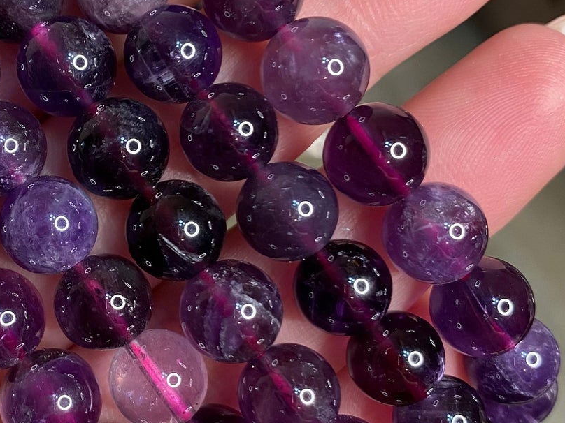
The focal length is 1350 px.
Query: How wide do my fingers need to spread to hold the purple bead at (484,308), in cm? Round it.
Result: 1 centimetre
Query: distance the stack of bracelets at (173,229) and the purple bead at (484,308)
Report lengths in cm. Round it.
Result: 3 centimetres
